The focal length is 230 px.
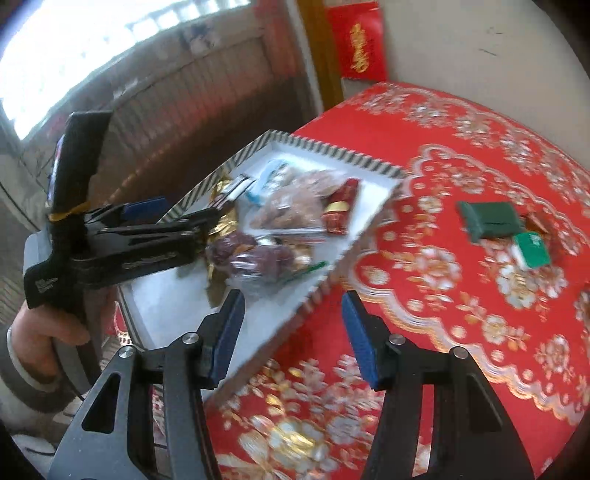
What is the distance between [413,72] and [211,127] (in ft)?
1.838

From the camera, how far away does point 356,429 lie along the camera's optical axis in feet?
0.412

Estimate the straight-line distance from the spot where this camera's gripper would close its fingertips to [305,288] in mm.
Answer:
77

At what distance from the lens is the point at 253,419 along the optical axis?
5.78 inches

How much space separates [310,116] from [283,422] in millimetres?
782

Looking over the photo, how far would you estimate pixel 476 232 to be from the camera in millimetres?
182

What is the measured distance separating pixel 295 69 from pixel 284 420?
2.514 feet

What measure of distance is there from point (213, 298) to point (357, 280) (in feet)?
0.476

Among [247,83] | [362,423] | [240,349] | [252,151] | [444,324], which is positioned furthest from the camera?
[247,83]

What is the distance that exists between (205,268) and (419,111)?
0.477 m

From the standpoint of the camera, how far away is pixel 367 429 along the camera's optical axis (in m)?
0.123

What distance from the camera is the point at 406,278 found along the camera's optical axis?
188 mm

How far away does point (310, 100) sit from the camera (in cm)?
64.2

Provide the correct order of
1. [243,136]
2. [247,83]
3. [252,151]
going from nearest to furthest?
[252,151] → [247,83] → [243,136]

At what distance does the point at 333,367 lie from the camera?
0.161 meters

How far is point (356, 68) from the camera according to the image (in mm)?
528

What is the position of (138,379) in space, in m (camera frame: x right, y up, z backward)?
(-0.053, -0.048, -0.054)

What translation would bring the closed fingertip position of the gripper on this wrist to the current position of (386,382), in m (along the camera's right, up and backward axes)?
(0.031, -0.011, 0.068)

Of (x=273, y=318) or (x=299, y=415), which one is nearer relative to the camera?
(x=299, y=415)

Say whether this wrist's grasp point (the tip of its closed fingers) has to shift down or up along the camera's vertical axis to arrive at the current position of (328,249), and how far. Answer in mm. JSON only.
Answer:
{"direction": "up", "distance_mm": 29}

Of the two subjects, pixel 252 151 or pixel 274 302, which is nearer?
pixel 274 302

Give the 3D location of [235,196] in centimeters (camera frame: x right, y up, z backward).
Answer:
(-6.7, 5.3, -25.8)

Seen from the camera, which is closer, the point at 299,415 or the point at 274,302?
the point at 299,415

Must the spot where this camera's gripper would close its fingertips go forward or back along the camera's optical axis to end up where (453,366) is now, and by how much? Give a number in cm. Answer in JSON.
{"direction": "back", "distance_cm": 7.3}

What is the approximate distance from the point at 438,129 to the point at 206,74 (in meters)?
0.497

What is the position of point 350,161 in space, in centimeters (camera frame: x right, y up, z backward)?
(7.1, 9.8, -26.0)

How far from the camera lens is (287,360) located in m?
0.173
